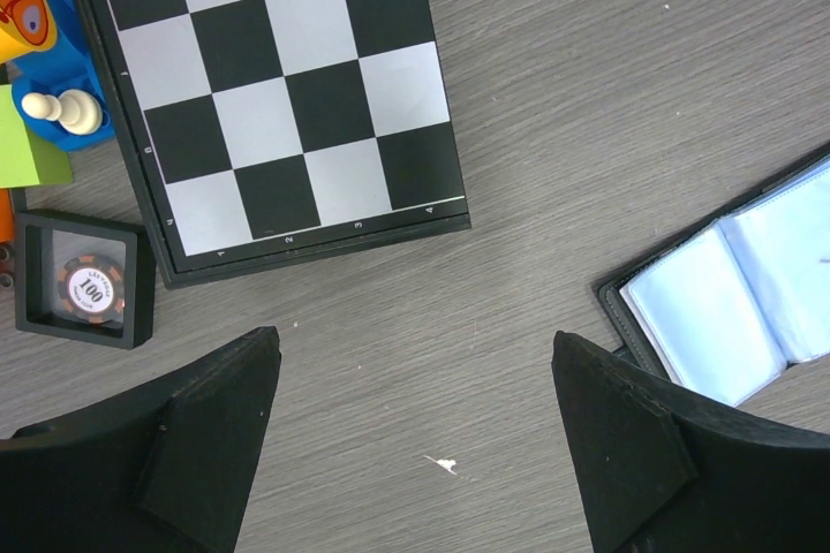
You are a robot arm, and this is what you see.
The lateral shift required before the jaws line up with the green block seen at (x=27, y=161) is 20.3 cm left.
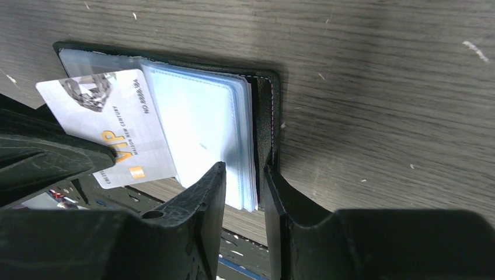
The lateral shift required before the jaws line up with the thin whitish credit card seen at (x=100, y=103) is 8.3 cm left.
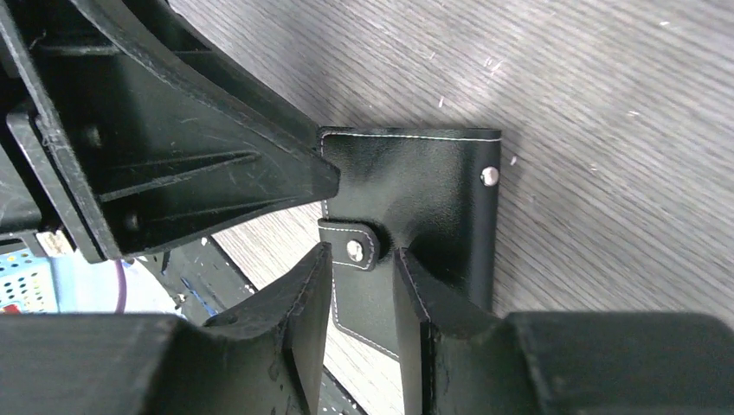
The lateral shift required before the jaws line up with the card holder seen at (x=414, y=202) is 2.1 cm right.
